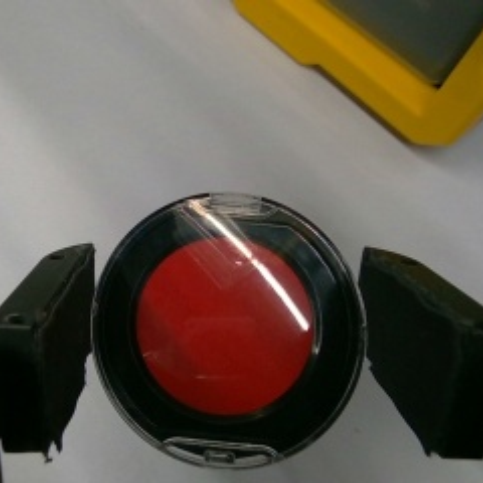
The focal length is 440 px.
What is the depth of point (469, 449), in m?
0.068
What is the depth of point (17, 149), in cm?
20.3
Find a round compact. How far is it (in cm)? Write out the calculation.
Pixel: (228, 339)
Edges: (93, 330), (363, 330)
Size in the image = 363 - 93 = 270 px
True size ≈ 5.0 cm
Depth = focal length · true size / size in the image = 440 · 5.0 / 270 = 8.1 cm
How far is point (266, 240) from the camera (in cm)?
8.6
